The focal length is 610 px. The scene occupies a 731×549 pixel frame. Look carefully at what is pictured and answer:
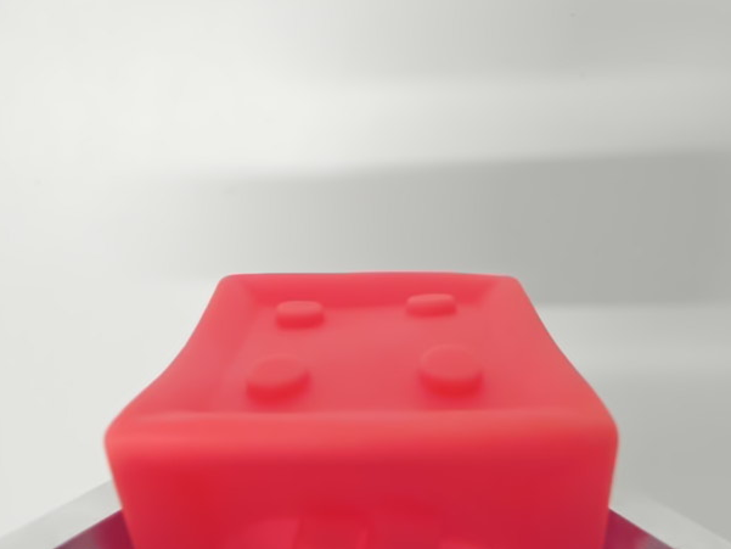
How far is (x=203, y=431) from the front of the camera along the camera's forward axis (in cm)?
6.7

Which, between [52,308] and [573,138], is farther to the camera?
[52,308]

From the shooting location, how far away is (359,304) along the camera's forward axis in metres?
0.099

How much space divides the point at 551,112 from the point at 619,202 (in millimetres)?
43

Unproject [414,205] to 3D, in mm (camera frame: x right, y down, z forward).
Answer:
(18, -26, 230)

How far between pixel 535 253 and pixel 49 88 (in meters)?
0.186

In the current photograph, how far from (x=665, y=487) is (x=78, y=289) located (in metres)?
0.255

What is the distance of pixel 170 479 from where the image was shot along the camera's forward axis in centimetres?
6.9

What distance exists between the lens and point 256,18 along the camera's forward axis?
21.3 cm

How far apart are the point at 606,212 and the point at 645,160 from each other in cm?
2.3

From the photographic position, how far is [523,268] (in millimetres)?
236

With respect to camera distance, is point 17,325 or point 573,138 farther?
point 17,325

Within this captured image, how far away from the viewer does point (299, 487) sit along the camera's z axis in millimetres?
69

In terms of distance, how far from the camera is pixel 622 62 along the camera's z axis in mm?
213

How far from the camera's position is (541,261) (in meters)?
0.235

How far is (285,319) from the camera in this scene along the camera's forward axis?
9.1cm

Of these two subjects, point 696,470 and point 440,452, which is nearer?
point 440,452

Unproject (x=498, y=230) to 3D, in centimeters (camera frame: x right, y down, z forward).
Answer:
(5.0, -1.7, 23.2)

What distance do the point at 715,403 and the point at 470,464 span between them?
0.228 metres

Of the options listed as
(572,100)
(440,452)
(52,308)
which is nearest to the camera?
(440,452)

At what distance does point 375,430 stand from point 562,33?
0.616 ft

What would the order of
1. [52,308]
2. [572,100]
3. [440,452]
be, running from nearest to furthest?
[440,452] → [572,100] → [52,308]

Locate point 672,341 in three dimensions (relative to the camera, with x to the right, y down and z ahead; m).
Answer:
(0.122, 0.027, 0.243)
